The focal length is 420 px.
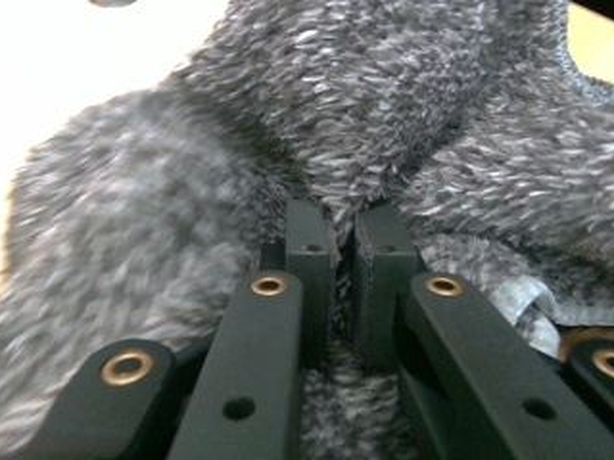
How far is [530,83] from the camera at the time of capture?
0.13 m

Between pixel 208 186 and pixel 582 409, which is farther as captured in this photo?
pixel 208 186

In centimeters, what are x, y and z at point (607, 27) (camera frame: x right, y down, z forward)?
(22.8, -15.4, 31.4)

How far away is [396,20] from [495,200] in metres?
0.05

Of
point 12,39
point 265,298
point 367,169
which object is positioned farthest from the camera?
point 12,39

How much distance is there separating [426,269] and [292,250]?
0.03 metres

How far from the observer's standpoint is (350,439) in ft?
0.29

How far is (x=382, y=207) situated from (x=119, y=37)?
0.929 feet

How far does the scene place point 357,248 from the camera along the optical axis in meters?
0.09

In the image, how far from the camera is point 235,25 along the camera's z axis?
104 millimetres

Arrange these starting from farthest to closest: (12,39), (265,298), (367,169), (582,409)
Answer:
(12,39), (367,169), (265,298), (582,409)

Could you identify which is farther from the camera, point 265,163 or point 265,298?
point 265,163

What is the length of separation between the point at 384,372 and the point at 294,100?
0.224 ft

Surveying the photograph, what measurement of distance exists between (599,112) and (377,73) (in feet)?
0.21

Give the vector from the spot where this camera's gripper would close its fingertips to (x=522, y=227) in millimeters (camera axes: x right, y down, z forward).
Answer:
(52, 4, 1)

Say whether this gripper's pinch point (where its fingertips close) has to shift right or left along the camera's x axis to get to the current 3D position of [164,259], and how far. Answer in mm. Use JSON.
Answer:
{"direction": "left", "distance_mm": 39}

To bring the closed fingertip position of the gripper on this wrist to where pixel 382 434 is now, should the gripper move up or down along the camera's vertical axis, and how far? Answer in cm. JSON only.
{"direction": "down", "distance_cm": 4.8}

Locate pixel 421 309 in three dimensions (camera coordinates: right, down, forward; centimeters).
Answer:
(2.0, 1.4, 7.2)

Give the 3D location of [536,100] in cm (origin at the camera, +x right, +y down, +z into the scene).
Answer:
(6.8, -3.8, 12.3)

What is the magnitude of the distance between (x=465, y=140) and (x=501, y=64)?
2.9 centimetres

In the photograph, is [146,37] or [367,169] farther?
[146,37]

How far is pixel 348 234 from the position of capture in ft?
0.33

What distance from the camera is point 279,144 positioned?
4.36 inches

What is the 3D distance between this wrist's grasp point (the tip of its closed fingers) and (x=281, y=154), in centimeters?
2.0

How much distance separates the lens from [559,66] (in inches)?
4.88

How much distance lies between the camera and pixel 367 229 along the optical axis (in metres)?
0.09

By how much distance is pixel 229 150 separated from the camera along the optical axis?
0.379 ft
